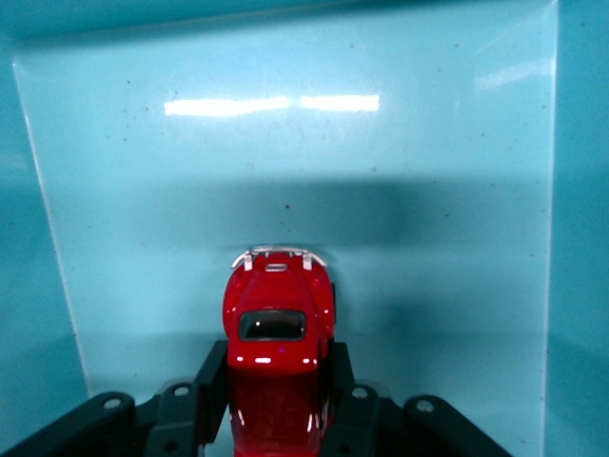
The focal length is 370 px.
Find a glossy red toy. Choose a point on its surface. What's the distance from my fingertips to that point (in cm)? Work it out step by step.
Where the fingertips would meet: at (282, 364), depth ≈ 16.4 cm
Glossy red toy: at (278, 308), depth ≈ 13.5 cm
Forward = object depth - fingertip depth = 13.5 - 16.4 = -2.9 cm
Right of the fingertips ≈ 0.0 cm
Down from the fingertips ≈ -3.1 cm
Distance = √(forward² + right² + down²) = √((-2.9)² + 0.0² + (-3.1)²) = 4.2 cm
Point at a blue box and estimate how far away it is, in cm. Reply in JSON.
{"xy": [420, 142], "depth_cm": 14.8}
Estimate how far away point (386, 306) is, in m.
0.16
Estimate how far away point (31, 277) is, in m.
0.16
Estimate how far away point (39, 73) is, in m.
0.15
